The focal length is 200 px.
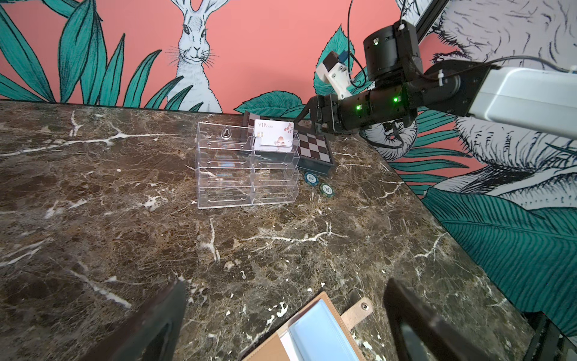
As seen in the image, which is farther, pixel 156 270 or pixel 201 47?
pixel 201 47

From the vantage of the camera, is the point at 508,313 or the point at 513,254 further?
the point at 513,254

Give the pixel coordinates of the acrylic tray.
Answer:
(224,175)

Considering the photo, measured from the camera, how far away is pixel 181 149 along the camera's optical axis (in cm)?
42.6

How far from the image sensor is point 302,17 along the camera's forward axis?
1.666 feet

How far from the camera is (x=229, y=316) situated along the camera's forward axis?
0.900ft

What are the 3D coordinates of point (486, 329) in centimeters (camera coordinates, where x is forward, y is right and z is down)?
(41.2, 41.6, 29.4)

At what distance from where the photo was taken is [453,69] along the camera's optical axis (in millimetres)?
247

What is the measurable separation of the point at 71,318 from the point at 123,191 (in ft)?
0.539

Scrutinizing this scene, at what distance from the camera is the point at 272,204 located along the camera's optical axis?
419mm

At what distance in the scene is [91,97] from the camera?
1.430 ft

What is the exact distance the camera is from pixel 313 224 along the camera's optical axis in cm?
42.5

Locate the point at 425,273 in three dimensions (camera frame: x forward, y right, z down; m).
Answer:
(0.448, 0.316, 0.205)

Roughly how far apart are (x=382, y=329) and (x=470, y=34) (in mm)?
745

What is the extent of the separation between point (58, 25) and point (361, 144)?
78.6cm

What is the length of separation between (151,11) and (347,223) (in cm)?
56.5

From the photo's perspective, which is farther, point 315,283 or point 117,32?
point 117,32

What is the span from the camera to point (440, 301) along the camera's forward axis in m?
0.413
